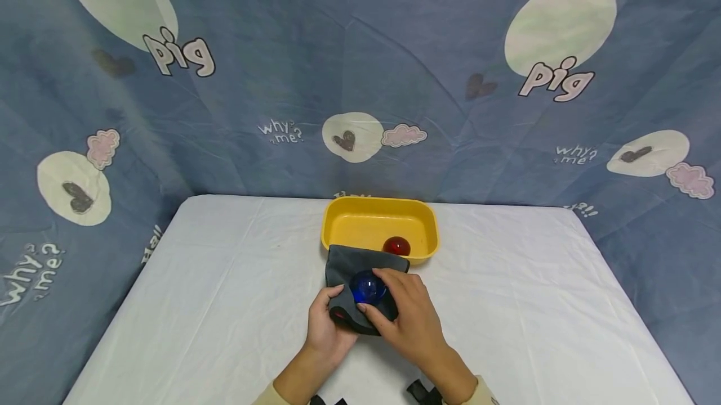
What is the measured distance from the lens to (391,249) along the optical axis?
1.862 ft

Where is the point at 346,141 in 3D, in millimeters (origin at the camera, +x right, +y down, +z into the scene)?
(-45, -133, 536)

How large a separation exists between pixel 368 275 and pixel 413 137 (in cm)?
31.8

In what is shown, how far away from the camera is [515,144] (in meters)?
0.575

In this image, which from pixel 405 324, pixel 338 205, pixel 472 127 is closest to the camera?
pixel 405 324

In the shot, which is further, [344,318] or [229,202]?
[229,202]

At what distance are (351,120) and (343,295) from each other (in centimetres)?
33.5

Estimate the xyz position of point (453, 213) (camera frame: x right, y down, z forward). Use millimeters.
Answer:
(216, 34, 706)

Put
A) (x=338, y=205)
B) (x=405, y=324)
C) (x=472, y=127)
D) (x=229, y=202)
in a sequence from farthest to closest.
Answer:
1. (x=229, y=202)
2. (x=338, y=205)
3. (x=472, y=127)
4. (x=405, y=324)

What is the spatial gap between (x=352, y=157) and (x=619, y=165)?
0.577 m

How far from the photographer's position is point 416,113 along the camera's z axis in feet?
1.702

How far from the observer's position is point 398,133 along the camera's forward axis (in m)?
0.548

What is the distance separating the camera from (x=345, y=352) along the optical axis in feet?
1.255

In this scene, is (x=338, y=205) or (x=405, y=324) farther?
(x=338, y=205)

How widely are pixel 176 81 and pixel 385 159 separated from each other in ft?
1.332

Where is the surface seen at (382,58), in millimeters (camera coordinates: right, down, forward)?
(20, -250, 426)

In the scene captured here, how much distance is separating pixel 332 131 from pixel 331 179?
152 millimetres

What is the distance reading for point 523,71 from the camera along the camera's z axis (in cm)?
45.2

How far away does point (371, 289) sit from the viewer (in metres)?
0.421

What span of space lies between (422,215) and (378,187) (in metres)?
0.133

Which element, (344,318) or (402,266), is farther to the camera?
(402,266)

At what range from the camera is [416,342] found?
1.194ft

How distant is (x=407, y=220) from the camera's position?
0.640 metres
